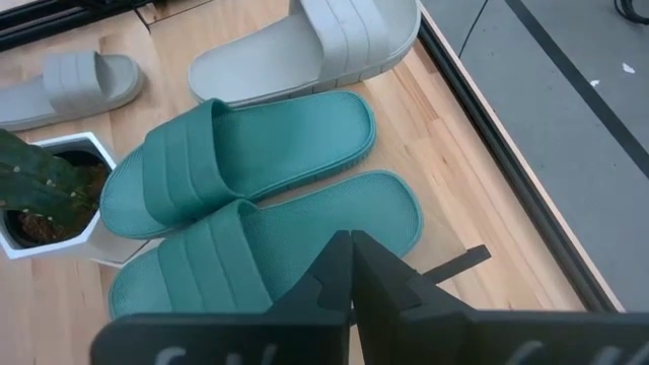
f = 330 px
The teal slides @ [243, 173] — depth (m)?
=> 0.29 m
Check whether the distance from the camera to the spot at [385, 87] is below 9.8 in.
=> No
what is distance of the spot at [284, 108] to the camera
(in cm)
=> 32 cm
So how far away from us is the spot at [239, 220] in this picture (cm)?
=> 24 cm
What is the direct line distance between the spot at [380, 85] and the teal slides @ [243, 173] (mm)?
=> 319 mm
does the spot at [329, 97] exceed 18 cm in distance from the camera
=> Yes
